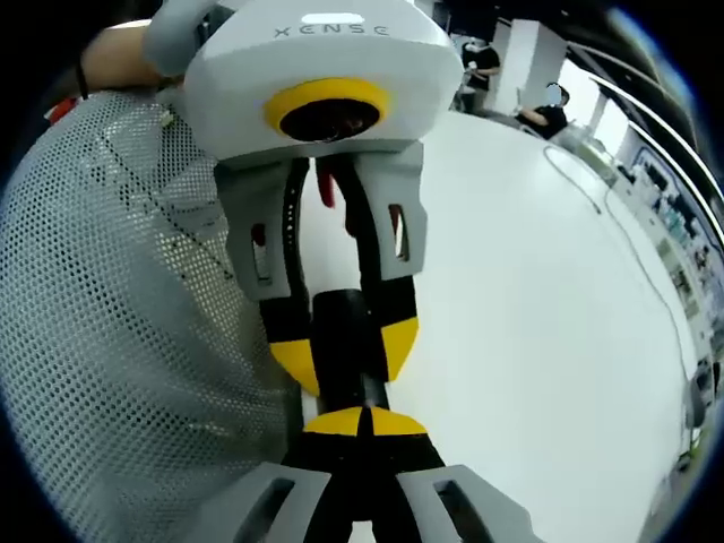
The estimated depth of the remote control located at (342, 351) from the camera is 0.148 m.
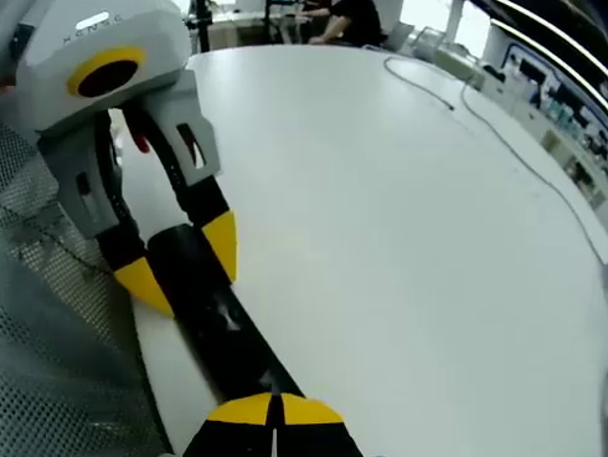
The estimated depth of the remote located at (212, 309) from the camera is 0.154 m.
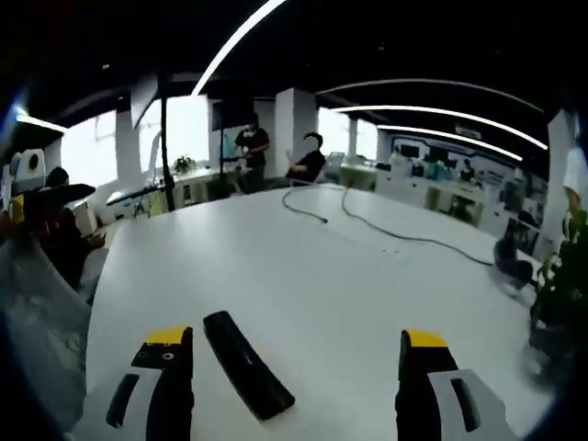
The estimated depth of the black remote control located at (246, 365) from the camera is 0.160 m.
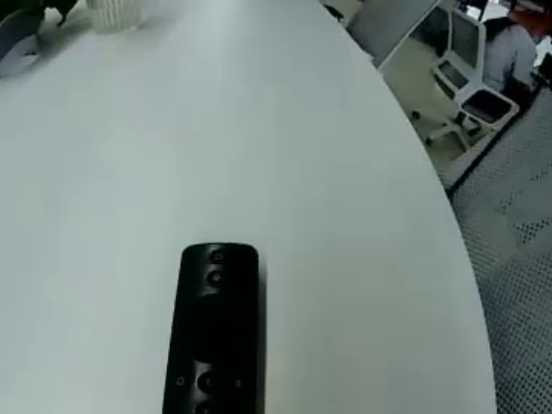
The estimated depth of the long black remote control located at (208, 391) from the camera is 0.102 m.
